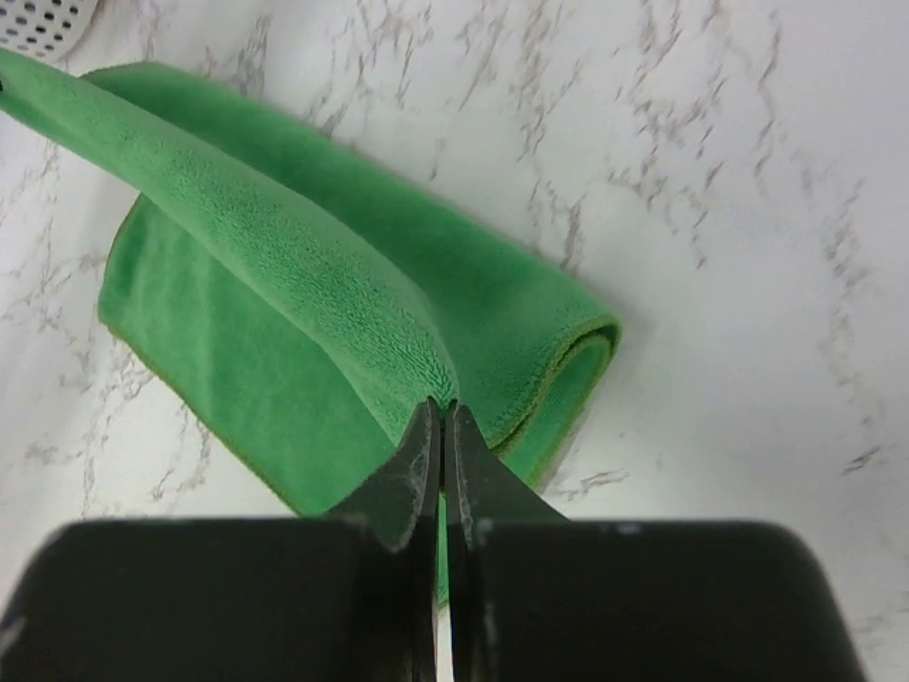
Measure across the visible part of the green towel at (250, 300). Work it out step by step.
Real size: about 16.6 cm
Opposite edges: (190, 406), (338, 146)
Size in the image = sqrt((338 - 190)^2 + (406 - 146)^2) = 299 px
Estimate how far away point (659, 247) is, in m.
0.22
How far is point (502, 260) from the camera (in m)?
0.23
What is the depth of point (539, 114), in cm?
24.3
